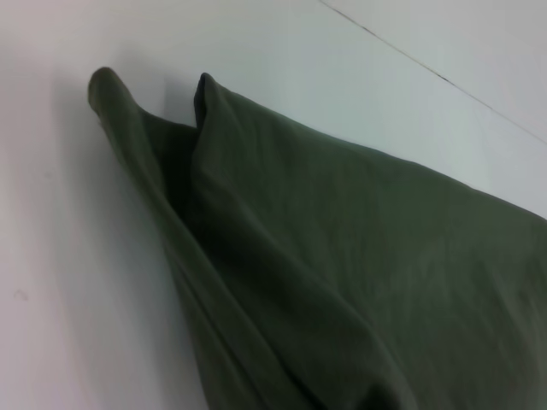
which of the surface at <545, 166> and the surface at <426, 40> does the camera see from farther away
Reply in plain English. I think the surface at <545, 166>.
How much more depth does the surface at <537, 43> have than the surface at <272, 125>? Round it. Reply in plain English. Around 17 inches deeper.
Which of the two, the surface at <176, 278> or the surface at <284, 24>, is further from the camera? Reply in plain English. Farther: the surface at <284, 24>
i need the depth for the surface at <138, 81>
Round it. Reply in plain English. 10 inches.
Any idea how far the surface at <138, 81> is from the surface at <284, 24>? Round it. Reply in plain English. About 5 inches.
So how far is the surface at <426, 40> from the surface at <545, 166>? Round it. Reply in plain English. Roughly 9 inches in a straight line.
